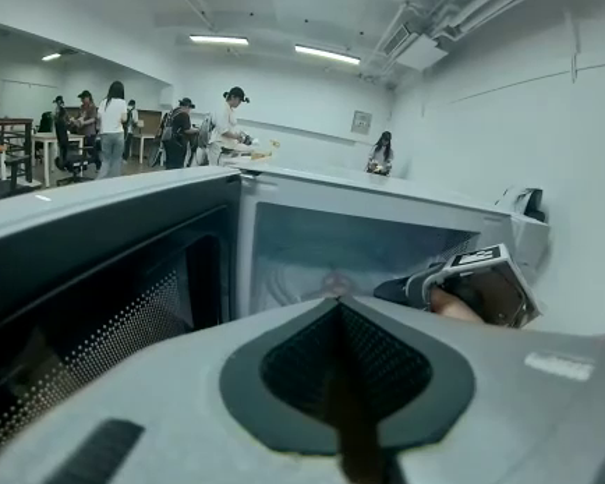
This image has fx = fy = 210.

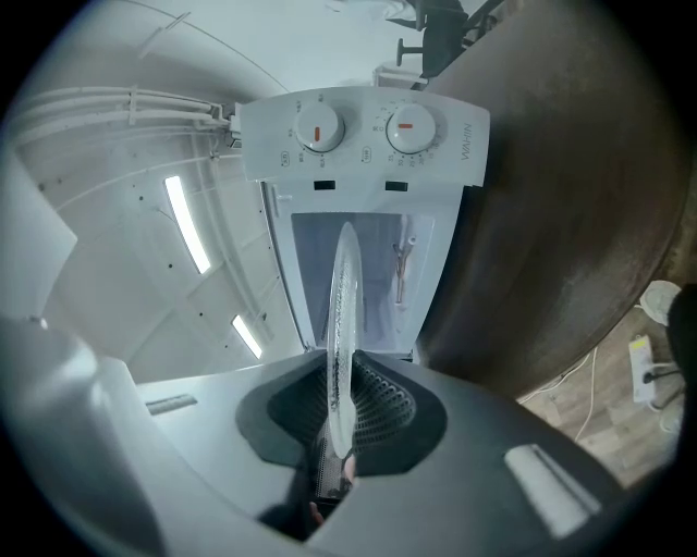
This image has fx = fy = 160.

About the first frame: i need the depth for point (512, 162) It's roughly 1.33 m from the lens.
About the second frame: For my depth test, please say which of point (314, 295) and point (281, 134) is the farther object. Point (314, 295) sits farther back.
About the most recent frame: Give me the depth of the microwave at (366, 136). Looks like 0.12 m.
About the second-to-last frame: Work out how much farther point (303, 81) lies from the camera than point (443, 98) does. 1.75 m, approximately.
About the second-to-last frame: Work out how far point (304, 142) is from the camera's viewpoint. I'd estimate 4.72 m.
